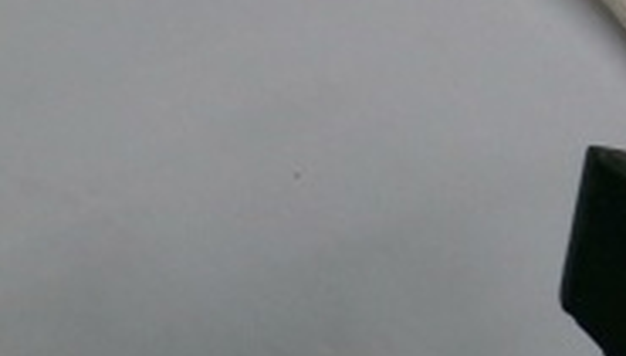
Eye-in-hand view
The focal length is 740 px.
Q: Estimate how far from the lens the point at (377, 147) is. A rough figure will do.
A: Its depth is about 18 cm.
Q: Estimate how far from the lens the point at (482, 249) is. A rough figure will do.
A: Its depth is about 17 cm.
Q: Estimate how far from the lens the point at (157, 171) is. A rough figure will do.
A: Its depth is about 17 cm.
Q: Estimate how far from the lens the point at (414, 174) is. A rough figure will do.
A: Its depth is about 18 cm.
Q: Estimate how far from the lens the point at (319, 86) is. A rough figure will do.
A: Its depth is about 19 cm.
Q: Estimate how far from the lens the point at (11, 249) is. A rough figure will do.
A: Its depth is about 16 cm.
